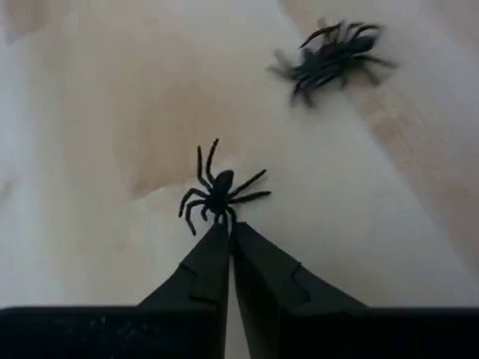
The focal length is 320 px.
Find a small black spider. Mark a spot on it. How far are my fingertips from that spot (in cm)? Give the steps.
Where the fingertips would meet: pixel (231, 238), depth ≈ 11.0 cm
Small black spider: pixel (341, 56), depth ≈ 12.1 cm
Ahead = object depth − fingertip depth = 12.1 − 11.0 = 1.1 cm
Right of the fingertips ≈ 4.3 cm
Down from the fingertips ≈ -6.7 cm
Distance = √(ahead² + right² + down²) = √(1.1² + 4.3² + (-6.7)²) = 8.0 cm
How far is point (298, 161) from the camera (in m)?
0.113
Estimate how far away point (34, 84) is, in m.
0.159
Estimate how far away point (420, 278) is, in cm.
9.2
